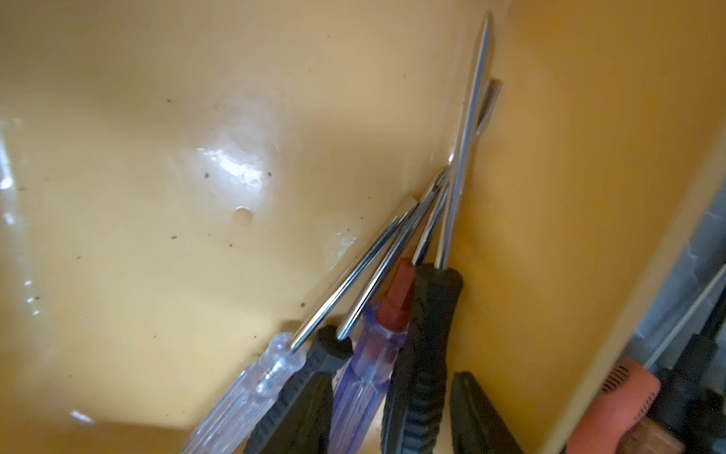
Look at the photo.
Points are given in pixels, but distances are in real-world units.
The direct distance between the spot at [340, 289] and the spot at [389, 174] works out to 0.046 m.
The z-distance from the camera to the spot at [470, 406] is 0.077 m.
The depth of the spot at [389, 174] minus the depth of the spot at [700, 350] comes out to -0.023 m.
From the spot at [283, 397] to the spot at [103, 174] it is 0.088 m.
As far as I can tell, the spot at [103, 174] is 0.099 m from the camera.
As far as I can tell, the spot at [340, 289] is 0.126 m from the camera.
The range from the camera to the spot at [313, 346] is 0.125 m.
